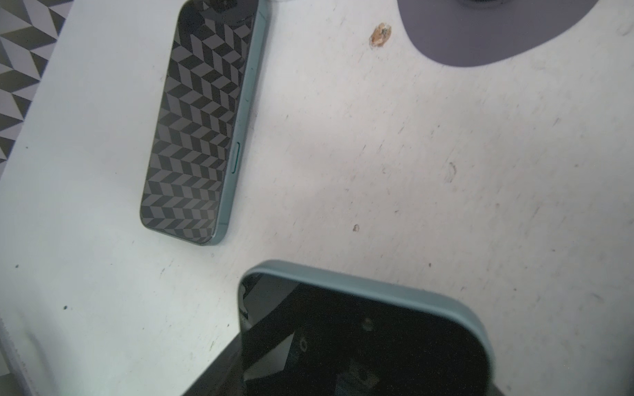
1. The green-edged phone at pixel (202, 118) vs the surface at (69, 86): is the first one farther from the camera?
No.
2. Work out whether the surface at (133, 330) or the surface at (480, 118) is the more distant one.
surface at (133, 330)
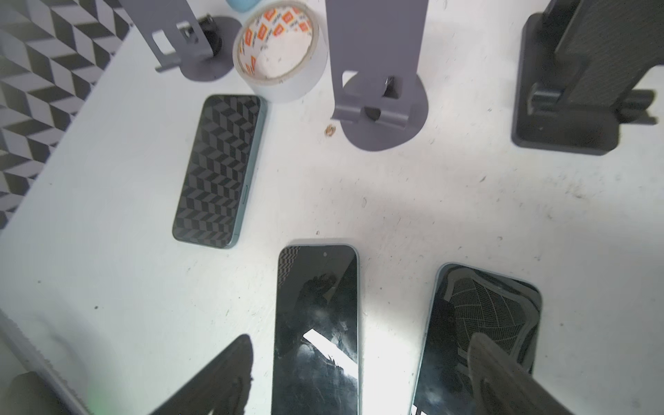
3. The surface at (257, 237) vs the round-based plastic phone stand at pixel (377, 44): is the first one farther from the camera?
Yes.
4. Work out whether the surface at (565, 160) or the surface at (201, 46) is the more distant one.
surface at (201, 46)
